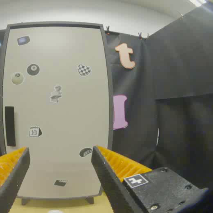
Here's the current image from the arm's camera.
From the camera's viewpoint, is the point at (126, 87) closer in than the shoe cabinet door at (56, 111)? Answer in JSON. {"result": false}
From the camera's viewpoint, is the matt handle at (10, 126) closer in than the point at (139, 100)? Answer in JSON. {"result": true}
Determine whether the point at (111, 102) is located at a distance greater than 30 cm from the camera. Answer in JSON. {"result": true}
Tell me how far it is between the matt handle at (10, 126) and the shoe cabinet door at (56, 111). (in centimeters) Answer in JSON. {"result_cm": 17.1}
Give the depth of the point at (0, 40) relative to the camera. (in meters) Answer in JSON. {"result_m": 0.719}
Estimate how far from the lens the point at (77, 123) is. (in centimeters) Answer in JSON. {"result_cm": 43.3}
